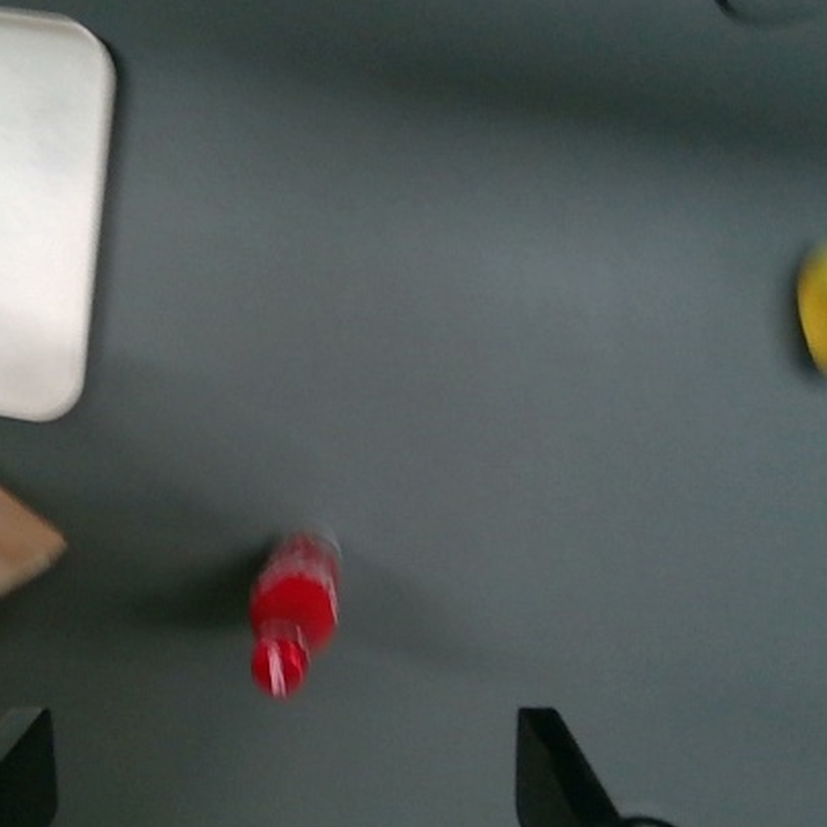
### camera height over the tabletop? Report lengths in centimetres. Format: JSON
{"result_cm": 55.6}

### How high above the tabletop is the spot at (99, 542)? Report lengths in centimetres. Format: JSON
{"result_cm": 0.0}

